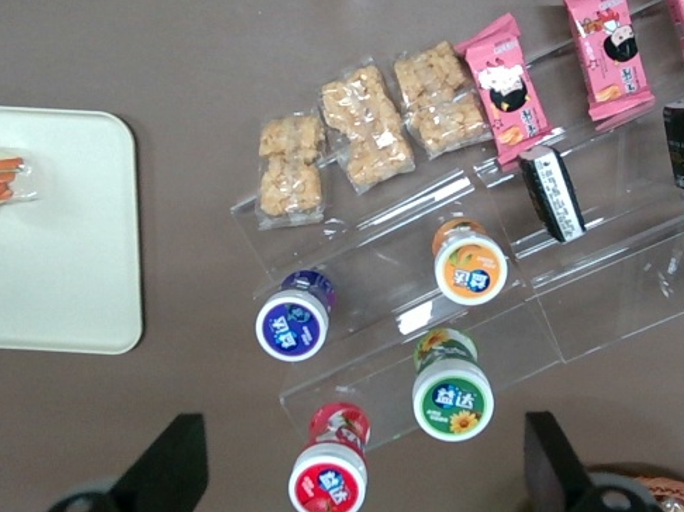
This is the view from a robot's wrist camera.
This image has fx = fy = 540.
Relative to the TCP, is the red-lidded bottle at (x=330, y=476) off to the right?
No
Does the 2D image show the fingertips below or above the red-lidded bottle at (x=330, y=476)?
Above
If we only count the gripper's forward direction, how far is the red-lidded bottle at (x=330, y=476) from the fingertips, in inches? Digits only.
8.2
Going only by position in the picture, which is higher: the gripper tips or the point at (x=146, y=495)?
The gripper tips
